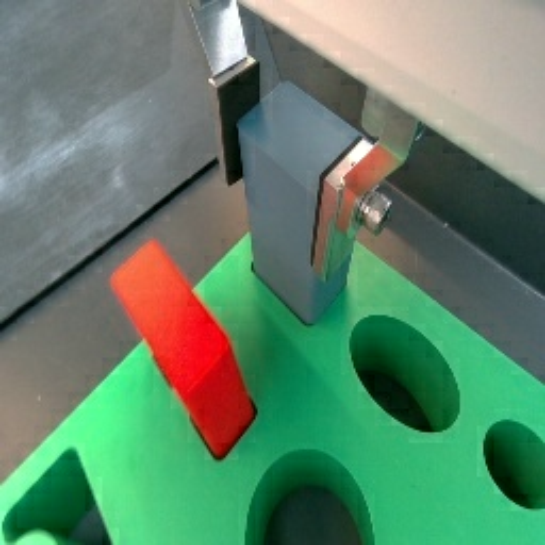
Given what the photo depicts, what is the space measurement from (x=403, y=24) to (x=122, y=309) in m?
0.255

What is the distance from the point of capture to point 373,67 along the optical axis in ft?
0.246

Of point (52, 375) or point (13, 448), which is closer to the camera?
point (13, 448)

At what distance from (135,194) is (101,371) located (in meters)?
0.125

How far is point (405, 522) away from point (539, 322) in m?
0.157

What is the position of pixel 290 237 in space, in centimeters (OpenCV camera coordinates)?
(1.1, -1.2, 14.8)

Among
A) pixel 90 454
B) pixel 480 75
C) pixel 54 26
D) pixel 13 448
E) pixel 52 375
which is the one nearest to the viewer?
pixel 480 75

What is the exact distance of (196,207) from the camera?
12.35 inches

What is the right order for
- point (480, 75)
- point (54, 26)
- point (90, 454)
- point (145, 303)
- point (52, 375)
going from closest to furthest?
point (480, 75), point (145, 303), point (90, 454), point (52, 375), point (54, 26)

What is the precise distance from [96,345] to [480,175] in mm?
299

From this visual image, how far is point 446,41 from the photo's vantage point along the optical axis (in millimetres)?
63

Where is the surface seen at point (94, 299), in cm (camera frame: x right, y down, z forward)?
(-14.4, 1.7, 27.8)

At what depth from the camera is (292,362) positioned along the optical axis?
0.568 ft

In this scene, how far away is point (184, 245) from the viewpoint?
29.2 cm

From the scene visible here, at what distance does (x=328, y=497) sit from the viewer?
18.2 cm

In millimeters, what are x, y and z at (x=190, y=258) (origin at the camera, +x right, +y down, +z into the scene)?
(-65, -9, 285)

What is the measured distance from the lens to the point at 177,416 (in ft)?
0.550

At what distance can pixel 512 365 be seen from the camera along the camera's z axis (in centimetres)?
15.6

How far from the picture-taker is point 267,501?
0.168 m

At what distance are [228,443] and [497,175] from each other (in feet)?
0.720

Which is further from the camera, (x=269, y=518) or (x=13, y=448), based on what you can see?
(x=13, y=448)

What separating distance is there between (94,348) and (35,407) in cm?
4.9

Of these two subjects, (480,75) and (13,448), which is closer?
(480,75)
